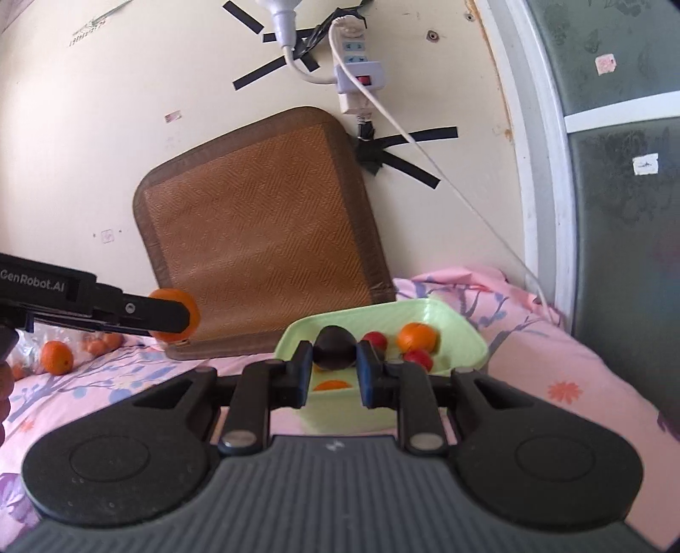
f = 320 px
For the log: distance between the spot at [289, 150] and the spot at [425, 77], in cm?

24.7 centimeters.

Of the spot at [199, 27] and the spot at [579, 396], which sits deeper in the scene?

The spot at [199, 27].

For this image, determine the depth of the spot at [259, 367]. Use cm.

9.3 centimeters.

